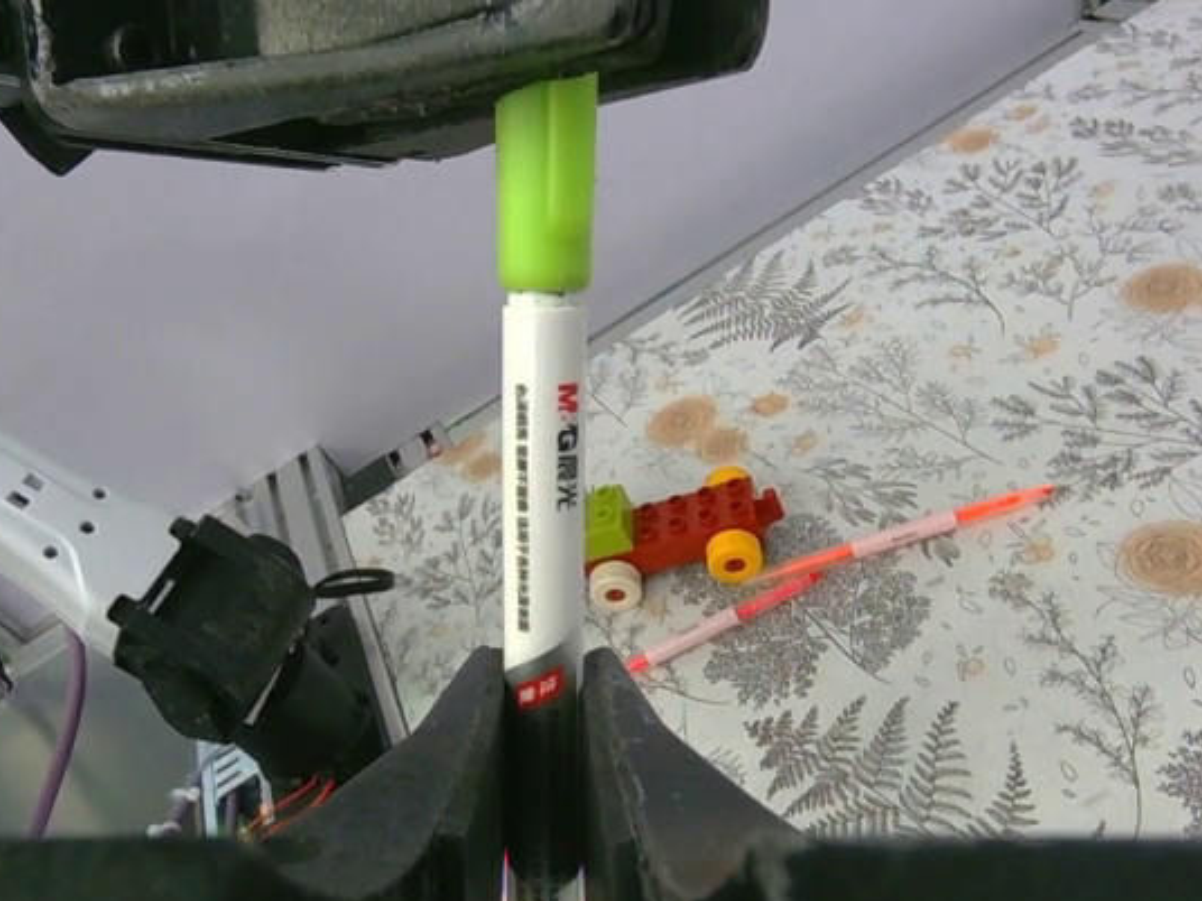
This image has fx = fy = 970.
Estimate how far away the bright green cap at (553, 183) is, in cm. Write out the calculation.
Real size ≈ 1.1 cm
Edges: (498, 183), (593, 183)
Size in the image = 593 − 498 = 95 px
Depth = focal length × real size / size in the image = 970 × 1.1 / 95 = 11.2 cm
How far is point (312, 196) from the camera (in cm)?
67.2
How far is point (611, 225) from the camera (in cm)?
76.0
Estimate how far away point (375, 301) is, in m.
0.729
